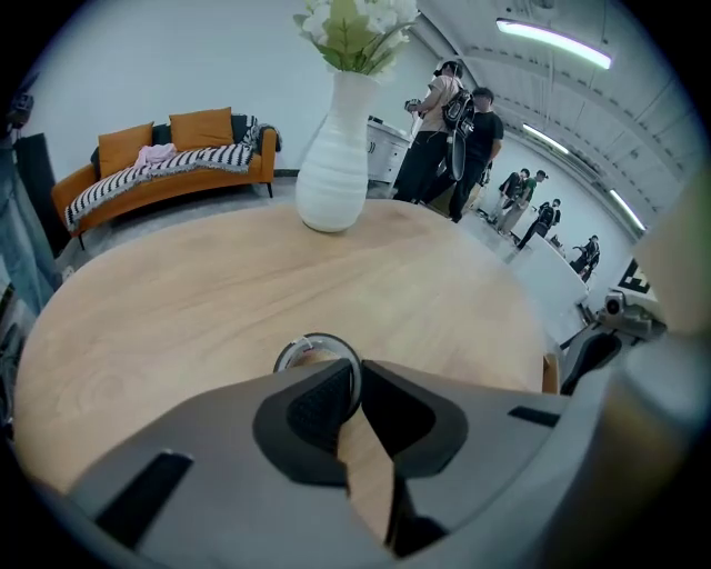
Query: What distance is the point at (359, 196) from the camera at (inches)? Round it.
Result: 8
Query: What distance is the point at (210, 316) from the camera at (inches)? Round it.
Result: 5
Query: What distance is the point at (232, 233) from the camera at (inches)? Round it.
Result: 7
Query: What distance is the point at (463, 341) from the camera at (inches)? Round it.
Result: 7
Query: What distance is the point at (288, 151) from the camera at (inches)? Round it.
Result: 58
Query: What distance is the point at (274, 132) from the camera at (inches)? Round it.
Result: 33
